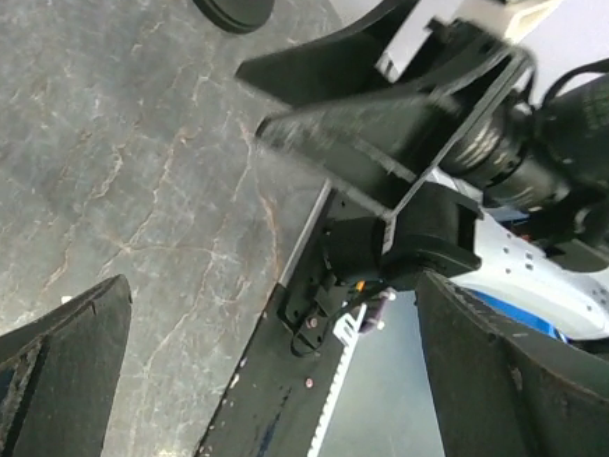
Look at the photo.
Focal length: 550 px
Point x=52, y=253 lies at roughly three hundred thirty-seven millimetres from the camera.
The distance from the camera to point x=405, y=155 is two hundred seventy-five millimetres.
Taking depth into account, point x=52, y=253 and point x=352, y=271 are two hundred seventy-eight millimetres apart.
The 3D distance between point x=391, y=310 and point x=113, y=179 comes to three hundred seventy-eight millimetres.
The estimated depth of point x=391, y=310 from the camera is six hundred forty-five millimetres.
From the viewpoint of this photo, point x=479, y=214 is four hundred seventy-nine millimetres away.
The range from the camera to point x=352, y=271 is five hundred twenty-four millimetres.
